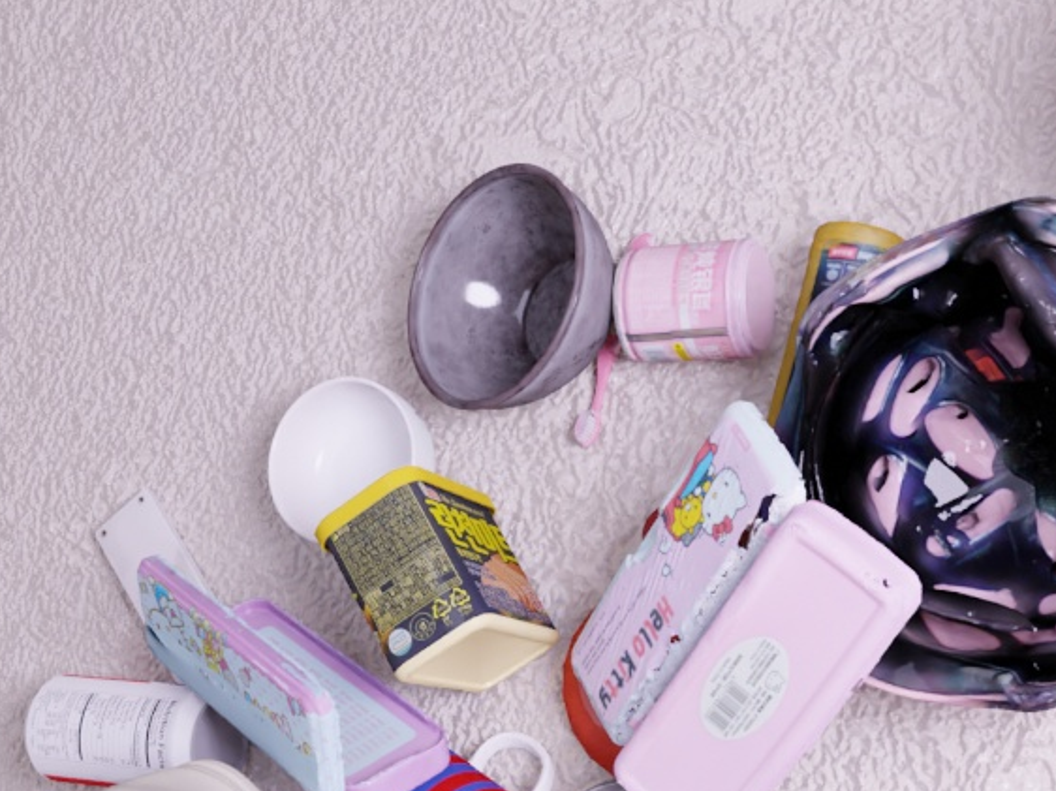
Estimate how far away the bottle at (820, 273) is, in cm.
94.5
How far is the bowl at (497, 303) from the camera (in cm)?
101.3
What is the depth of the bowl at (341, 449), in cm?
106.8
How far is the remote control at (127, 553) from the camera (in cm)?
114.3
